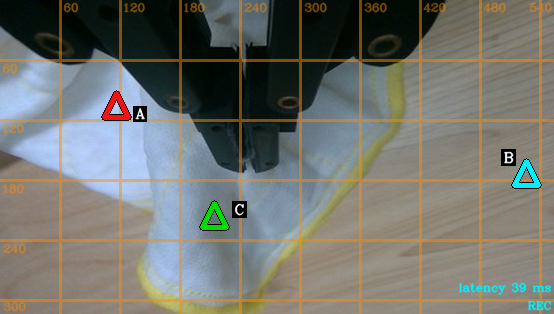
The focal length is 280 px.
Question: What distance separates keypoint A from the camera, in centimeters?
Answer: 13.0 cm

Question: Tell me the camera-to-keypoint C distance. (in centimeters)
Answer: 11.1 cm

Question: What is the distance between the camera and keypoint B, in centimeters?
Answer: 13.0 cm

